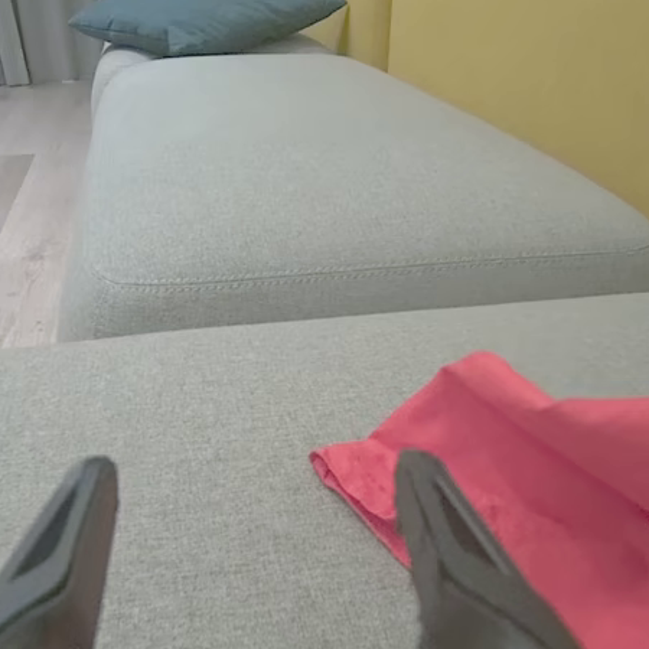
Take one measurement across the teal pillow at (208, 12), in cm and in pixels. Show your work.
Actual size ≈ 64.7 cm
Opposite edges: (72, 19), (341, 6)
Size in pixels = √((341 − 72)² + (19 − 6)²) = 269 px
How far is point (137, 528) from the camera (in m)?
0.26
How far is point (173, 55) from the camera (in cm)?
148.3
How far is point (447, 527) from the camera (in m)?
0.09
